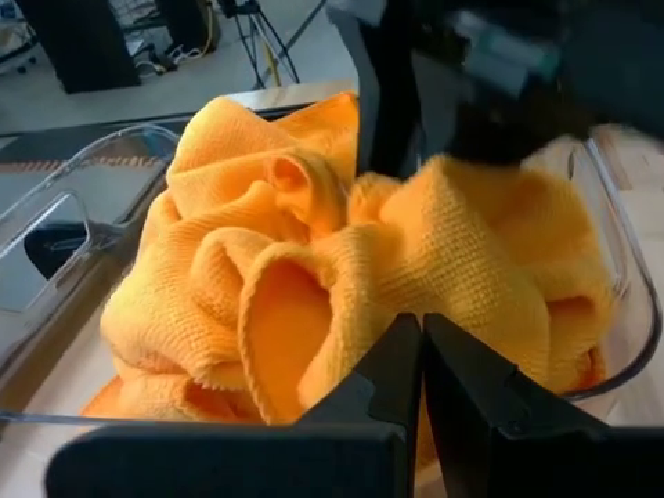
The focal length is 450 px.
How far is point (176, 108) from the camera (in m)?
2.915
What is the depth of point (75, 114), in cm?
315.1
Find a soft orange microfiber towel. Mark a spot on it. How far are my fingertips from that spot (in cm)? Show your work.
Where the fingertips would meet: pixel (421, 331), depth ≈ 11.0 cm
Soft orange microfiber towel: pixel (255, 361), depth ≈ 11.7 cm
Forward = object depth - fingertip depth = 11.7 - 11.0 = 0.7 cm
Right of the fingertips ≈ -4.3 cm
Down from the fingertips ≈ 0.9 cm
Straight-line distance = sqrt(forward^2 + right^2 + down^2) = sqrt(0.7^2 + (-4.3)^2 + 0.9^2) = 4.4 cm
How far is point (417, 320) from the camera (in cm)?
10.1
